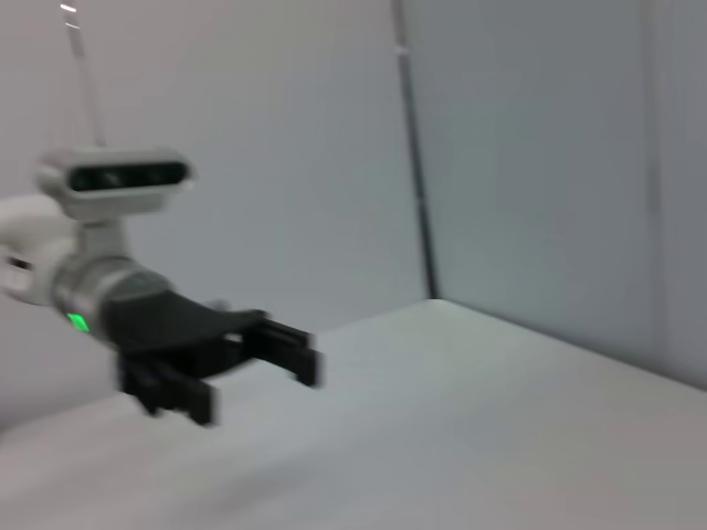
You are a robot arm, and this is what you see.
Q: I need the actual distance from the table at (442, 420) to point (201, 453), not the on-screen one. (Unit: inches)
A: About 9 inches
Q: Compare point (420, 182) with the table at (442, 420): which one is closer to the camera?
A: The table at (442, 420)
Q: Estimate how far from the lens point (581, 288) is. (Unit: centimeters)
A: About 74 centimeters
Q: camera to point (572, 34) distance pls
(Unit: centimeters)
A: About 65 centimeters
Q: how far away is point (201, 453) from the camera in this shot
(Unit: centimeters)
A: About 65 centimeters
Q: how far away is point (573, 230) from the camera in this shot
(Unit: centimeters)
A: About 72 centimeters
